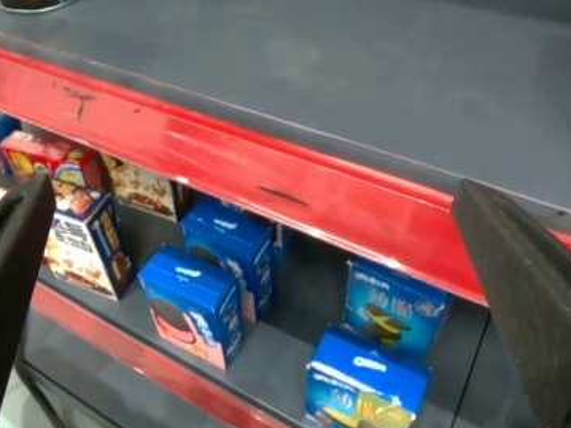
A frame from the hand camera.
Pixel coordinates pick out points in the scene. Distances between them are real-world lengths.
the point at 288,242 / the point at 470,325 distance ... 22.6 centimetres
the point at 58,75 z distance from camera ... 29.8 centimetres
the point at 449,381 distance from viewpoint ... 58.4 centimetres
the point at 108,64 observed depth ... 29.3 centimetres
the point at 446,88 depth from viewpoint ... 27.2 centimetres
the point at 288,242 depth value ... 62.6 centimetres
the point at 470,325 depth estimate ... 62.5 centimetres
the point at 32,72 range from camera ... 30.5 centimetres
